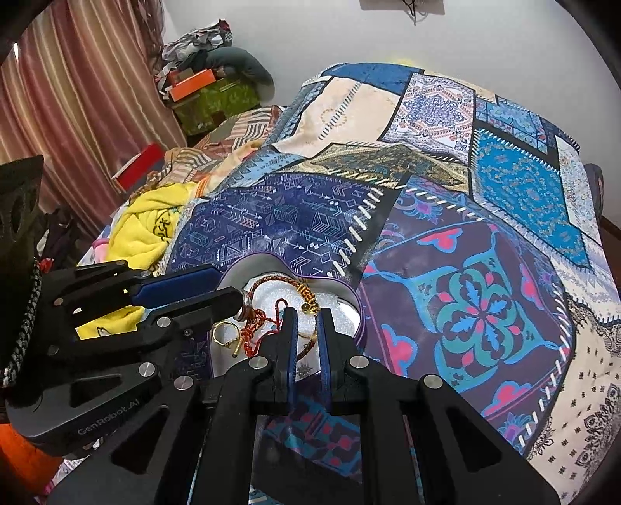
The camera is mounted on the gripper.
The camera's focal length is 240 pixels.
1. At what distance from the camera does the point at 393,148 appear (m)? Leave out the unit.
0.312
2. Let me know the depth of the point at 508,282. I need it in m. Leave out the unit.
0.130
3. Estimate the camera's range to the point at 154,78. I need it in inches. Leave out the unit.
44.4
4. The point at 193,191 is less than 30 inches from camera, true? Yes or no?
Yes.
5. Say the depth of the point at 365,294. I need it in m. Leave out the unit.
0.162
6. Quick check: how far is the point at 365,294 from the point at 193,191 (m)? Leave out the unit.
0.384
